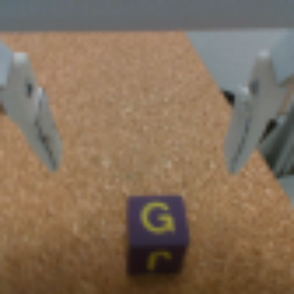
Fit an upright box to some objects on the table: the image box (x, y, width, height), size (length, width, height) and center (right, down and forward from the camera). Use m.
- purple letter cube: [126, 196, 63, 77], [0.034, 0.034, 0.036], [0.005, 0.056, 0.229] m

